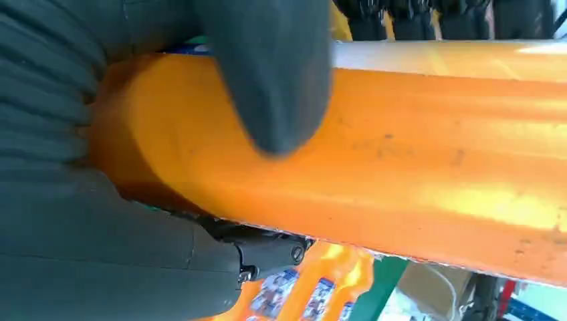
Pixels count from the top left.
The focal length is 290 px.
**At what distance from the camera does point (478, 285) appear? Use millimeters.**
Looks like 645 mm.

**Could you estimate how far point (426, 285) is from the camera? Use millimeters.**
It's about 680 mm away.

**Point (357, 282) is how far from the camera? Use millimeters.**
About 398 mm from the camera.

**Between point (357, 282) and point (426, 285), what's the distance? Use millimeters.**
That's roughly 388 mm.

